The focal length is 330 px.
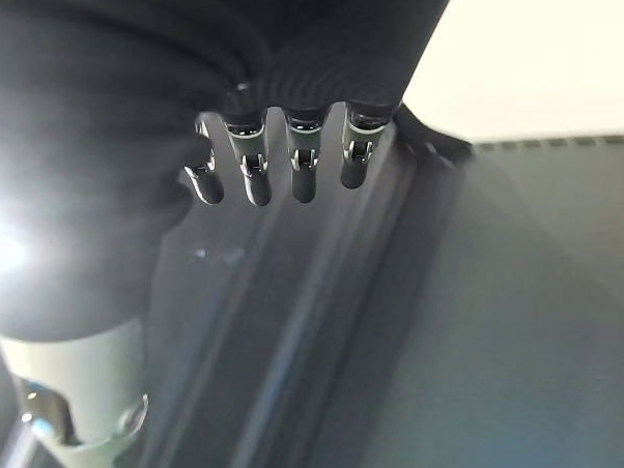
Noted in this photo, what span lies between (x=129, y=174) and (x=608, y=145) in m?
0.292

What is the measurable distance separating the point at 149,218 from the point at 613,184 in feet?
0.903

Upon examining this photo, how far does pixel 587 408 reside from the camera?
0.183m

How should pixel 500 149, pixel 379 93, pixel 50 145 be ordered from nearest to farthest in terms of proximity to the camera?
1. pixel 50 145
2. pixel 379 93
3. pixel 500 149

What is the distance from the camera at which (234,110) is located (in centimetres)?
7.8

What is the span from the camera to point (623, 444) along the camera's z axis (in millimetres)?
168

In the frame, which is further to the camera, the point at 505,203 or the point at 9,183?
the point at 505,203

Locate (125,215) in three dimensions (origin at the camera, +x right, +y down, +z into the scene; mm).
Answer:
(-29, -3, 50)

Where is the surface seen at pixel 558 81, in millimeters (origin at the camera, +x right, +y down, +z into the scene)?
(176, -110, 244)

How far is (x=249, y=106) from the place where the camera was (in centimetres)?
7.7

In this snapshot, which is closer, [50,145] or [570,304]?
[50,145]

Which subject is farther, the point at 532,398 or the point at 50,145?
the point at 532,398

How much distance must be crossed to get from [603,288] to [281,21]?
24.2 cm

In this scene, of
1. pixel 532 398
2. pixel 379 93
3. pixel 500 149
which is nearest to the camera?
pixel 379 93

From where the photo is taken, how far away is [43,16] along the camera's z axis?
0.032m

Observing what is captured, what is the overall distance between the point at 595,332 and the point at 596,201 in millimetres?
85

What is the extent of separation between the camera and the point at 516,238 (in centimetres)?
23.9

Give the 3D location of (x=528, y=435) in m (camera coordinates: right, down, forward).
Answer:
(0.127, 0.119, 0.193)

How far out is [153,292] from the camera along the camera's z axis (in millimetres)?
298

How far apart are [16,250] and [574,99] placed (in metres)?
0.315

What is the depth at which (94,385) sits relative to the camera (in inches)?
2.30

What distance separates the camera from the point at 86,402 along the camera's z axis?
5.9cm
